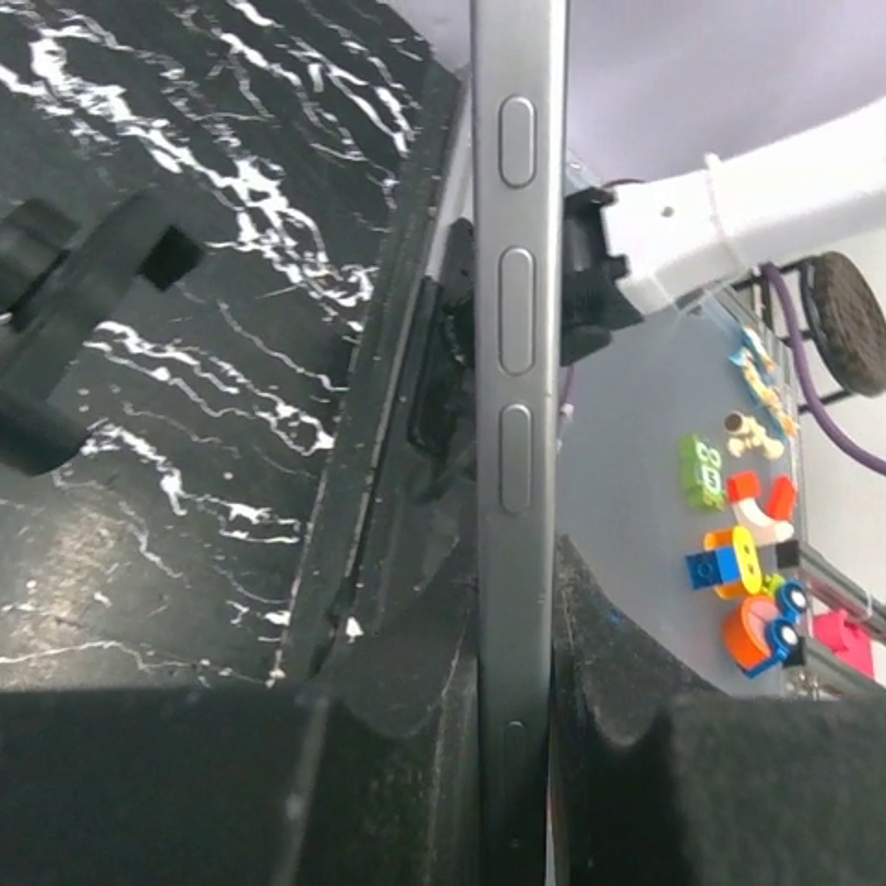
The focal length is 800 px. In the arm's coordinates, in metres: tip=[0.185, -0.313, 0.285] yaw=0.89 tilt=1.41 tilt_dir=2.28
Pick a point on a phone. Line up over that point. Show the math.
Phone: at (515, 277)
Spot straight below the gripper: (7, 688)
Error right in the picture ≈ -0.057 m (measured in the arm's xy plane; from this camera angle, the point appears right of the landing spot)
Error up in the picture ≈ 0.002 m
Picture right, in the arm's axes = (cos(yaw), sin(yaw)) = (cos(0.89), sin(0.89)) = (0.629, 0.777)
Picture up, in the arm's axes = (-sin(yaw), cos(yaw)) = (-0.777, 0.629)
Move = error right * picture right + error up * picture up = -0.057 * (0.629, 0.777) + 0.002 * (-0.777, 0.629) = (-0.037, -0.043) m
New position = tip + move = (0.185, -0.313) + (-0.037, -0.043) = (0.148, -0.356) m
Distance to move = sqrt((-0.037)^2 + (-0.043)^2) = 0.057 m
Lined up already (within 0.02 m)? 0.057 >= 0.02, so no
